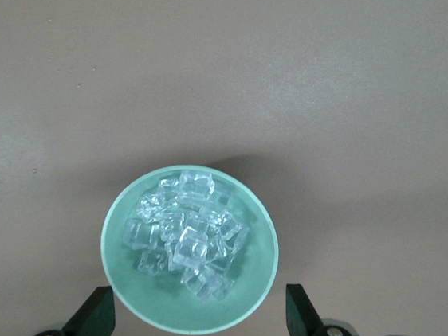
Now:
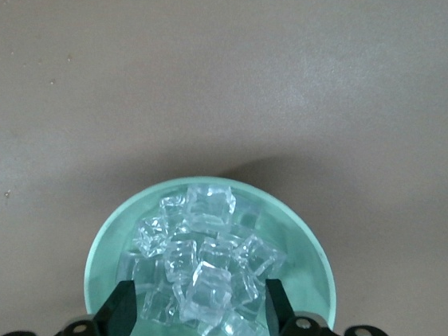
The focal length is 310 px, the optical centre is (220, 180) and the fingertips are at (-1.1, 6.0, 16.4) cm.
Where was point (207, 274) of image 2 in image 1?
[190, 237]
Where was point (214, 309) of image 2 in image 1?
[194, 259]
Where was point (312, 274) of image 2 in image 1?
[265, 243]
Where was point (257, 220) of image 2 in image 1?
[230, 201]
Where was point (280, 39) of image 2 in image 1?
[255, 69]
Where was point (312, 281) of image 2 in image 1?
[265, 248]
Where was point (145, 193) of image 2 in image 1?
[148, 176]
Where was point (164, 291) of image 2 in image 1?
[157, 249]
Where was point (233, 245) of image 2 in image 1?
[210, 217]
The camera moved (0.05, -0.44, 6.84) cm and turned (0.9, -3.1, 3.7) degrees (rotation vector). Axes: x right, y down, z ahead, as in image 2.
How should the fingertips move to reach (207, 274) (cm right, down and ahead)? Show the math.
Match in image 1: (190, 237)
Lens distortion: small
With the camera's turn undone = (190, 237) rotated by (-0.9, 3.1, -3.7) degrees = (211, 243)
Shift in y = 243 - 274 = -31 px
Pixels from centre = 243 - 180 = 63 px
Depth = (focal length × move down - pixels from centre × move ahead) / shift = (310 × (-0.44) - 63 × 6.84) / (-31) = (-136.4 - 430.92) / (-31) = -567.32 / (-31) = 18.3 cm
Right of the camera = (x - centre x) × depth / focal length = (207 - 220) × 18.3 / 310 = -0.8 cm
Down from the camera = (y - centre y) × depth / focal length = (274 - 180) × 18.3 / 310 = 5.5 cm
Offset = (right, down, depth) - fingertips = (-0.8, 5.5, 18.3) - (-1.1, 6.0, 16.4) = (0.3, -0.5, 1.9) cm
Between the fingers? no
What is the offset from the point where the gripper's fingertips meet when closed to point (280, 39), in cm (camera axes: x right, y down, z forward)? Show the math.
Match in image 1: (255, 69)
Lens distortion: small
With the camera's turn undone = (255, 69) rotated by (-0.9, 3.1, -3.7) degrees = (265, 71)
Shift in y = 71 - 39 = 32 px
Pixels from centre = 71 - 180 = -109 px
Depth = (focal length × move down - pixels from centre × move ahead) / shift = (310 × (-0.44) - (-109) × 6.84) / 32 = (-136.4 - (-745.56)) / 32 = 609.16 / 32 = 19.0 cm
Right of the camera = (x - centre x) × depth / focal length = (280 - 220) × 19.0 / 310 = 3.7 cm
Down from the camera = (y - centre y) × depth / focal length = (39 - 180) × 19.0 / 310 = -8.6 cm
Offset = (right, down, depth) - fingertips = (3.7, -8.6, 19.0) - (-1.1, 6.0, 16.4) = (4.8, -14.6, 2.6) cm
Between the fingers? no
